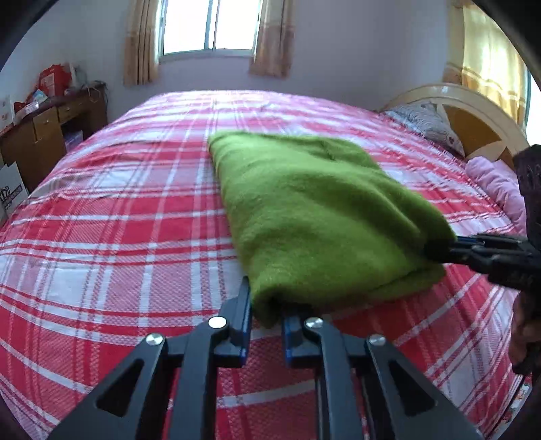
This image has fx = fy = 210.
### Checking: how far is the point at column 274, row 261 from my camera right now? Give it in mm. Reply in plain English.
In this image, the depth of the point at column 274, row 261 is roughly 109 millimeters.

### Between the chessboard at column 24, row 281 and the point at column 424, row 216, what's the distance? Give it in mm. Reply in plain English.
There isn't a chessboard in this view.

